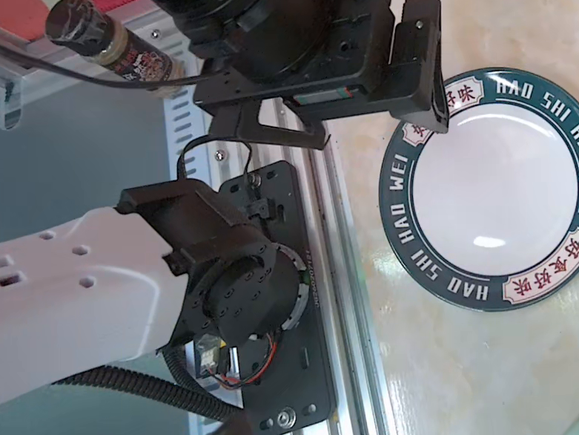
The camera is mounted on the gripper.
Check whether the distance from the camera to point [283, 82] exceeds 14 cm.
Yes.
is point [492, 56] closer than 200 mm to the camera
No.
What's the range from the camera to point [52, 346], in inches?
9.5 in.
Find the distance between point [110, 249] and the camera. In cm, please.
26.9 cm.
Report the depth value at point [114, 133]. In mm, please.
566 mm.
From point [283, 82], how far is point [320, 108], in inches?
0.9 in.
